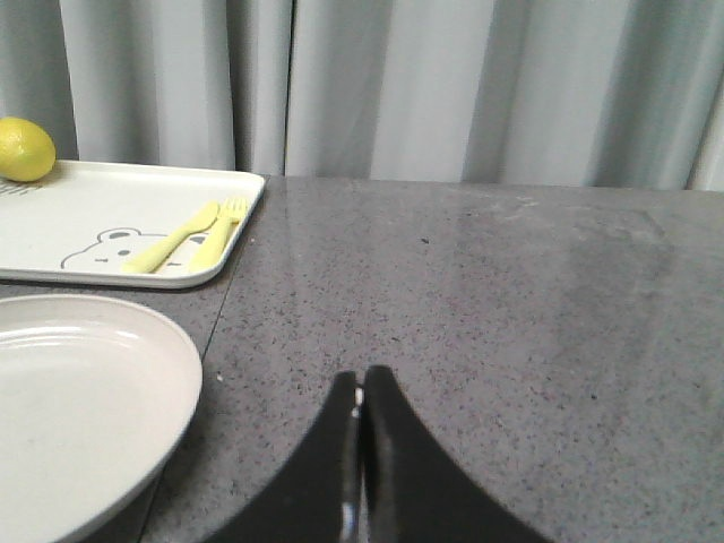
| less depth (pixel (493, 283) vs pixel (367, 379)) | pixel (367, 379) |
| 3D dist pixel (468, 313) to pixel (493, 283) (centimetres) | 5.9 |
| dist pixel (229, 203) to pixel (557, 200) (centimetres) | 38.7 |
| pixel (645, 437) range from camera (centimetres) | 30.8 |
